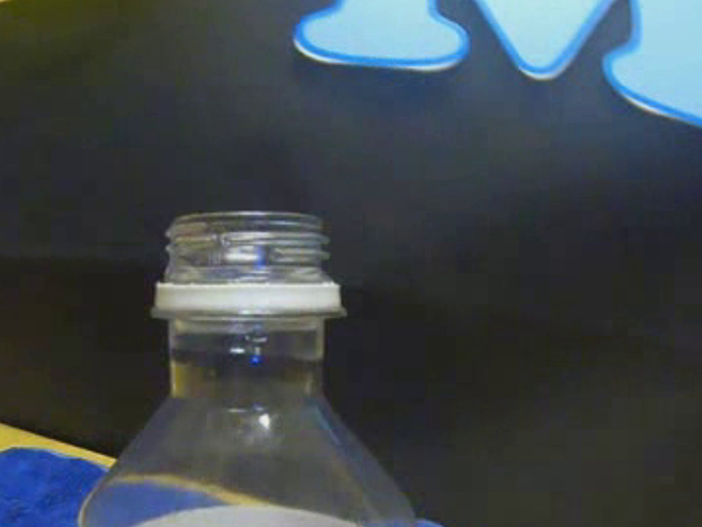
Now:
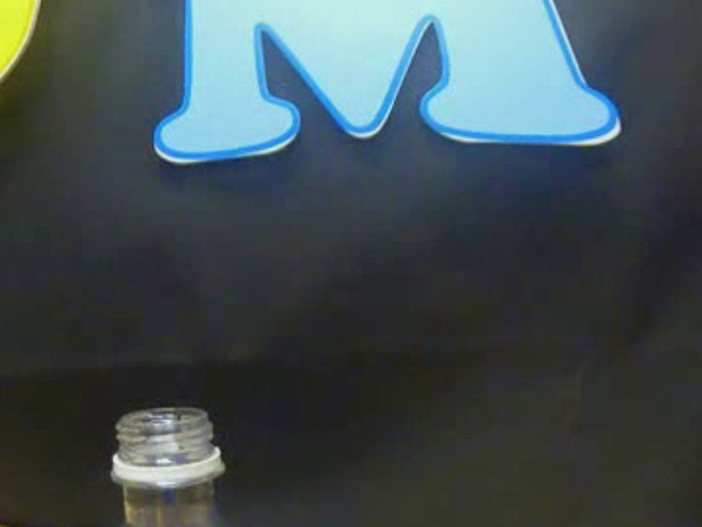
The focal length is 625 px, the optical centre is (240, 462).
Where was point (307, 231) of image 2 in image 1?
[454, 162]
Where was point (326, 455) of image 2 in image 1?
[416, 416]
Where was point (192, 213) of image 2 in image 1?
[323, 118]
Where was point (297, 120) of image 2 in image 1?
[465, 44]
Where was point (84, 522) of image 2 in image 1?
[120, 439]
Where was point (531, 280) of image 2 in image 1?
[684, 271]
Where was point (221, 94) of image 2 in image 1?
[382, 2]
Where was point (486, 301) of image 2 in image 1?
[633, 282]
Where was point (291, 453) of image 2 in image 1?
[376, 406]
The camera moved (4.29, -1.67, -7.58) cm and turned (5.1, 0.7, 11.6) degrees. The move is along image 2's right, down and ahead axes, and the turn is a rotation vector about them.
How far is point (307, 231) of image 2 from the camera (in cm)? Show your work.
In image 1: (454, 162)
Lens distortion: too large to triangulate
Estimated depth ≈ 46.6 cm
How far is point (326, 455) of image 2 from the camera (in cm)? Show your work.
In image 1: (416, 416)
Lens distortion: too large to triangulate
Estimated depth ≈ 51.7 cm
